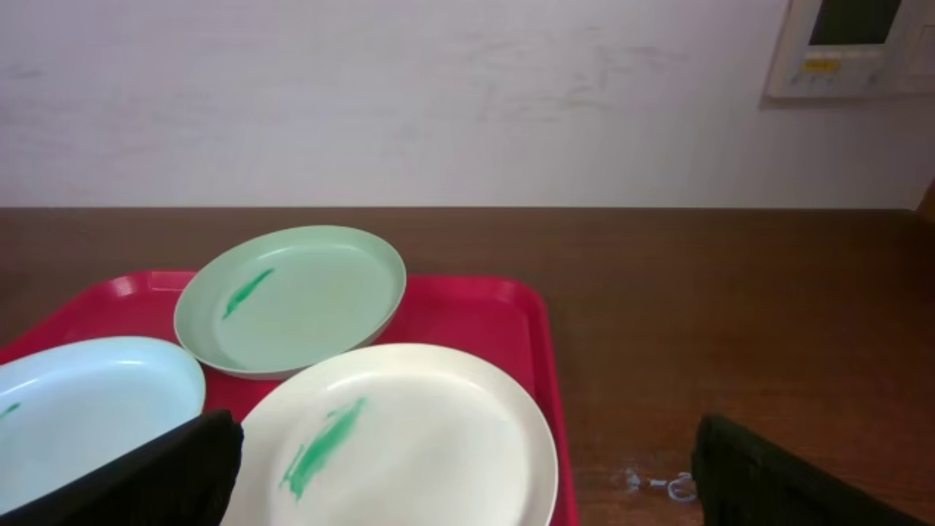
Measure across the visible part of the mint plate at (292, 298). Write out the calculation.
Physical span ≈ 19.2 cm
Opposite edges: (181, 344), (399, 255)
Span in pixels = √((399 - 181)² + (344 - 255)²) = 235 px
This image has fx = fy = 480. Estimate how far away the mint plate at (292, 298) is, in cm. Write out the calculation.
Depth = focal length · physical span / span in pixels = 480 · 19.2 / 235 = 39.2 cm
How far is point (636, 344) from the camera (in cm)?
38.0
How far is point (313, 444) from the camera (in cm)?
29.4
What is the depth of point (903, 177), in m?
0.589
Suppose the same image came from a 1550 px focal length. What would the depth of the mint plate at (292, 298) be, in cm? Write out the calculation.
Depth = focal length · physical span / span in pixels = 1550 · 19.2 / 235 = 126.6 cm
